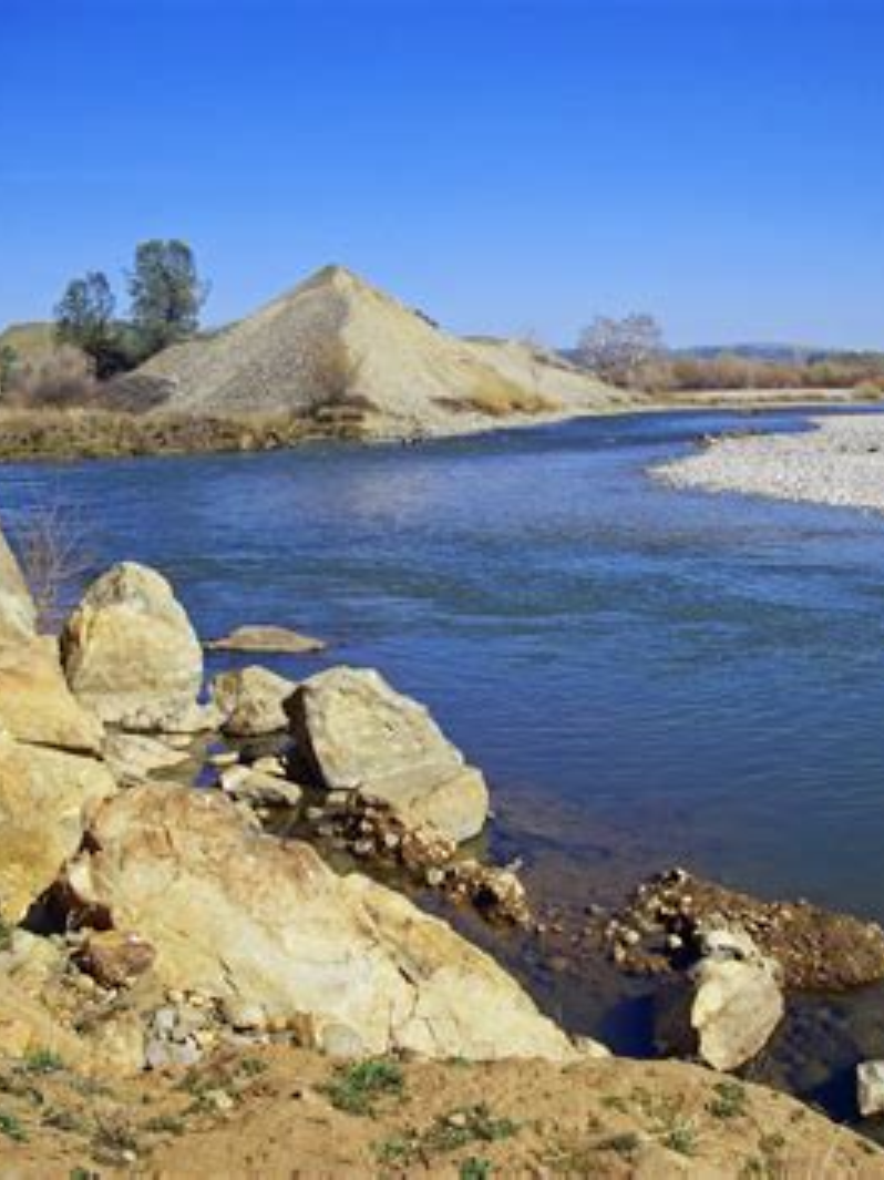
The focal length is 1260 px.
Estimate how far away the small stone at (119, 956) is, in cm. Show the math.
Opposite edges: (74, 959), (154, 959)
True size: about 37.2 cm
Size in the image = 154 - 74 = 80 px
Distance from the camera = focal length * true size / size in the image = 1260 * 37.2 / 80 = 585.9 cm
